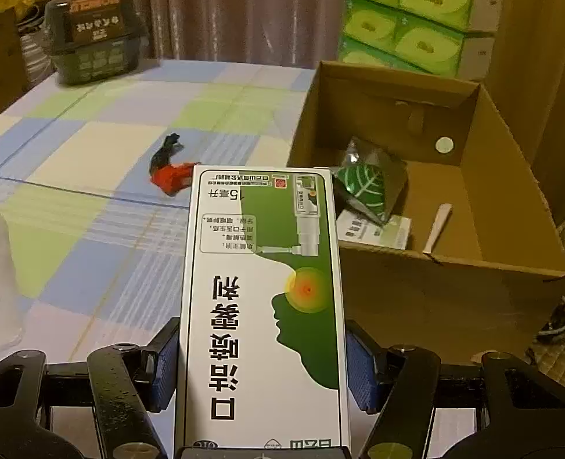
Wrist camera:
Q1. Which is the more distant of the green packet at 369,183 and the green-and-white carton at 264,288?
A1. It would be the green packet.

